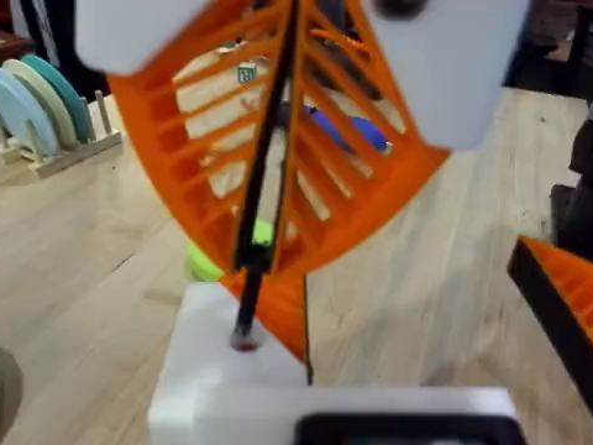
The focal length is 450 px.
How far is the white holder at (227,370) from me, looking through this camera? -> Around 11.1 centimeters.
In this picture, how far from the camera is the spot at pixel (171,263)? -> I'd estimate 42.7 centimeters.
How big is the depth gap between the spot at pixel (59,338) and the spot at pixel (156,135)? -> I'd say 22.8 centimeters.
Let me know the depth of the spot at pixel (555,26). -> 186.6 centimeters or so.
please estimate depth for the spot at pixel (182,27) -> It's about 11.1 centimeters away.
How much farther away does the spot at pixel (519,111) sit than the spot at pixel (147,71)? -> Close to 65.6 centimeters.
